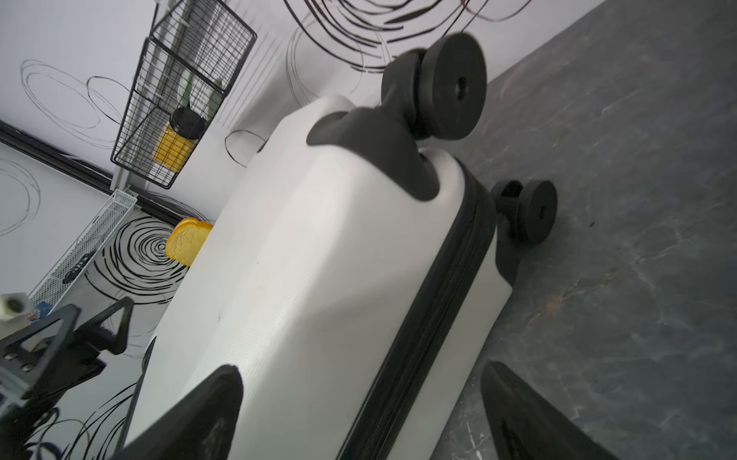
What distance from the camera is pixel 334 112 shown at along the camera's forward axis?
185 millimetres

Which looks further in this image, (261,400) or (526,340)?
(526,340)

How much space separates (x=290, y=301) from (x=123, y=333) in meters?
0.450

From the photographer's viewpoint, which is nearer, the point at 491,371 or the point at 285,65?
the point at 491,371

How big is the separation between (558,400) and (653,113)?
259mm

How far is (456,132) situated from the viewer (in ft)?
0.540

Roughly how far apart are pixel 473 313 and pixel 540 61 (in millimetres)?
377

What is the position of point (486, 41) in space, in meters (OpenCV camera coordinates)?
(0.193, -0.270, 0.398)

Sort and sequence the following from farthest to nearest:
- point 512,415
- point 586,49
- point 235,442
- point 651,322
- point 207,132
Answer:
point 207,132, point 586,49, point 651,322, point 235,442, point 512,415

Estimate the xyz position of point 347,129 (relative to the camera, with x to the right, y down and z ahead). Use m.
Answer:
(-0.008, -0.052, 0.144)

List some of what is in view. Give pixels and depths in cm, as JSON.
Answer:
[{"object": "zippers", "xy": [434, 287], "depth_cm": 16.3}]

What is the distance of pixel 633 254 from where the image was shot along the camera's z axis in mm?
205

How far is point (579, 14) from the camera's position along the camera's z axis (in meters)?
0.357

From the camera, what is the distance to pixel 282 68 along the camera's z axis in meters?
0.475

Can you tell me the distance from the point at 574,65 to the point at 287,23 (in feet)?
1.381

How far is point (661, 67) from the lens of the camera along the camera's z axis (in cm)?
25.5

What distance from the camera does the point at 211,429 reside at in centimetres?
8.1

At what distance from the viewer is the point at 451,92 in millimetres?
155
